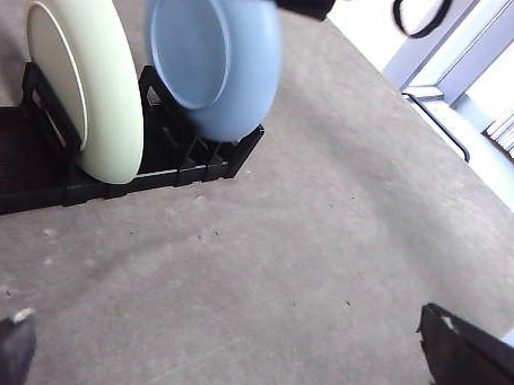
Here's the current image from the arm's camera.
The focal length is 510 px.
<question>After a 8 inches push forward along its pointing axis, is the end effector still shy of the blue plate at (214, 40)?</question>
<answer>Yep.</answer>
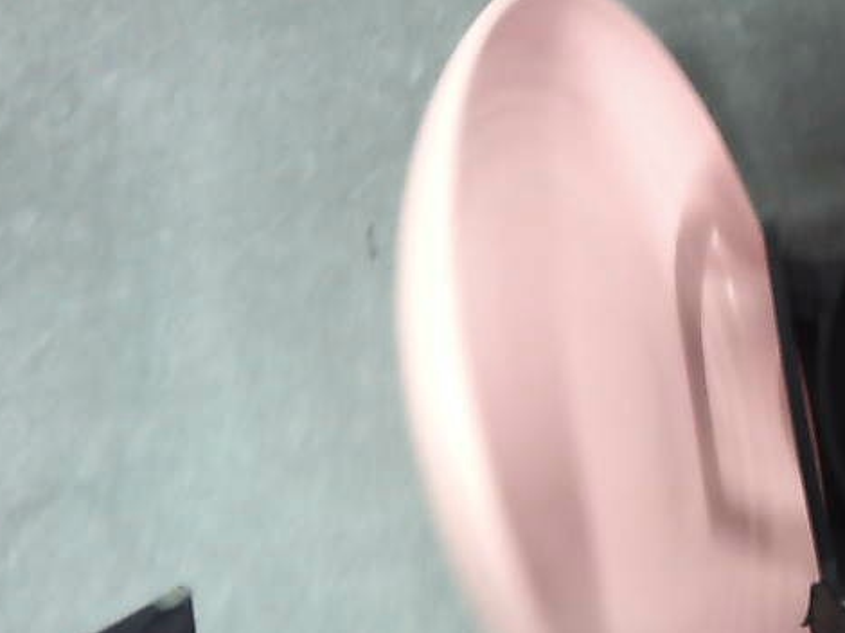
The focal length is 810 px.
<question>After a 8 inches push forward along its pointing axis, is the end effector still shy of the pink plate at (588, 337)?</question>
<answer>Nope.</answer>
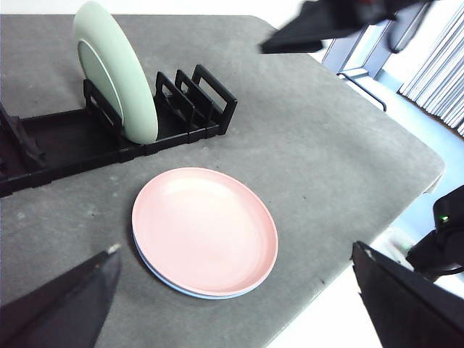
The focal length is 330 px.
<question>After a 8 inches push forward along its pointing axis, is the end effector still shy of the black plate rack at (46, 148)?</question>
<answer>Yep.</answer>
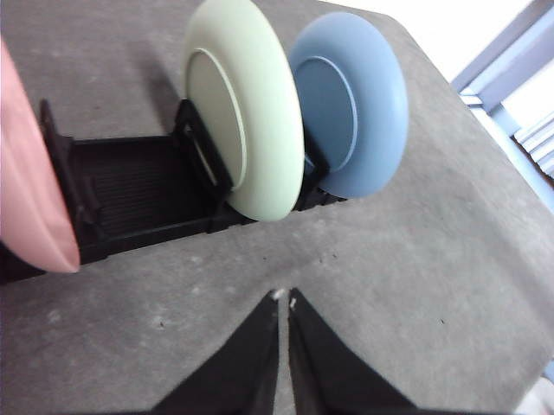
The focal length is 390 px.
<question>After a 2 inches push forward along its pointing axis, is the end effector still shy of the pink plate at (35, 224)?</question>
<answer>Yep.</answer>
